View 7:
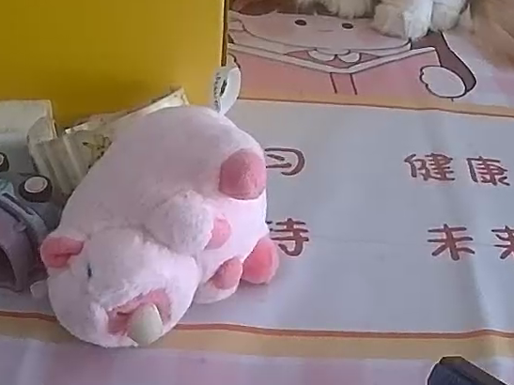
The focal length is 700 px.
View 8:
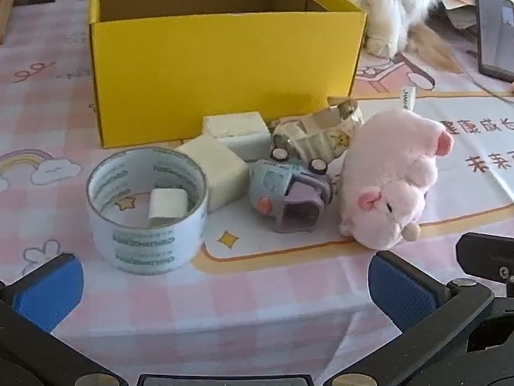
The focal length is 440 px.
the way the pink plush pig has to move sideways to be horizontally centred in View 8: left.
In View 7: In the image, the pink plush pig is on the left.
